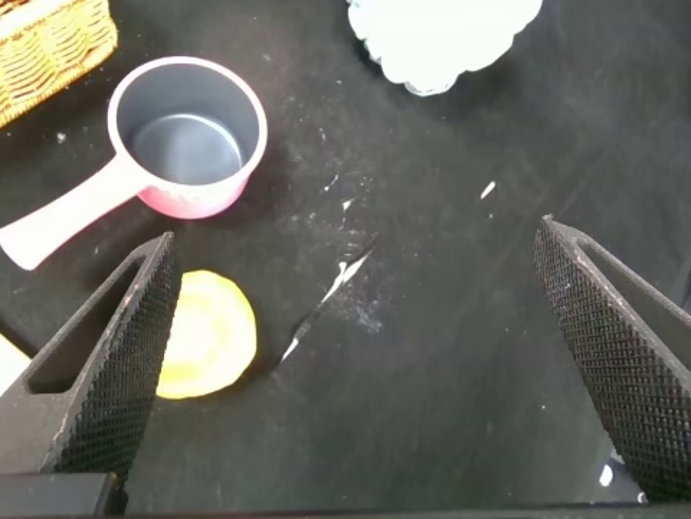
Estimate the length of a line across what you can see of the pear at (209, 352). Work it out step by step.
True size ≈ 6.2 cm
Endpoints: (200, 395), (227, 278)
Size in the image = √((227 − 200)² + (395 − 278)²) = 120 px
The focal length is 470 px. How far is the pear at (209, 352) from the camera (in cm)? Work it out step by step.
Depth = focal length × true size ÷ size in the image = 470 × 6.2 ÷ 120 = 24.3 cm
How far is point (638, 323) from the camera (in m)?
0.083
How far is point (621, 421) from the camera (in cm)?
8.5
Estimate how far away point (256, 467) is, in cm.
27.4
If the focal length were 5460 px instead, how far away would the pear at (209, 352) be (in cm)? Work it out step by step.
Depth = focal length × true size ÷ size in the image = 5460 × 6.2 ÷ 120 = 282.1 cm
